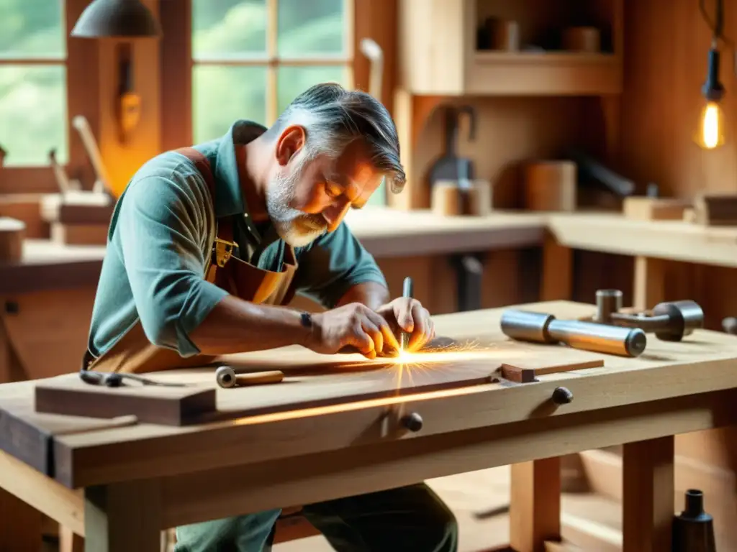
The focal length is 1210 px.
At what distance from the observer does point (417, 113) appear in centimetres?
489

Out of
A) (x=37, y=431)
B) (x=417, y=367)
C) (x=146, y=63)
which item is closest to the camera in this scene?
(x=37, y=431)

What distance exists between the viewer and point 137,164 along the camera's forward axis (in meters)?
4.43

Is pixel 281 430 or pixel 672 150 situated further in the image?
pixel 672 150

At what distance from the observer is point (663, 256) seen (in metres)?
4.19

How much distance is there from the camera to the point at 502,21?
4.73 metres

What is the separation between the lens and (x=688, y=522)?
2.92 metres

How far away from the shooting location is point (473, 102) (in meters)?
5.01

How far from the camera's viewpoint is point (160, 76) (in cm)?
446

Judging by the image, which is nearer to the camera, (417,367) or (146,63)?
(417,367)

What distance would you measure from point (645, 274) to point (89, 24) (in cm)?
209

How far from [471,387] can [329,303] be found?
79cm

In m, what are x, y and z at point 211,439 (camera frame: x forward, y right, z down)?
(2.04, -0.27, 0.28)

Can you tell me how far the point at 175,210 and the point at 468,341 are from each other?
77 cm

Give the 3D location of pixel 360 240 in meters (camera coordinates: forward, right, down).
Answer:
(4.17, -0.03, -0.12)

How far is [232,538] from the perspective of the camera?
272 cm

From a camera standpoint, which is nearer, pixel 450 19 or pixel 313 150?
pixel 313 150

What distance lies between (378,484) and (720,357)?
900mm

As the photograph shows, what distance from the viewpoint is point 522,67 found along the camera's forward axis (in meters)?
4.77

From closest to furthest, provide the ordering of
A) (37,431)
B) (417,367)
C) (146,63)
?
(37,431), (417,367), (146,63)

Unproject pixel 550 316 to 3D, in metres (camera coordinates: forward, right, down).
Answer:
(2.79, 0.42, 0.09)

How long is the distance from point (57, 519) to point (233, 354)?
0.61 m

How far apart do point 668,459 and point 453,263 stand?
77.3 inches
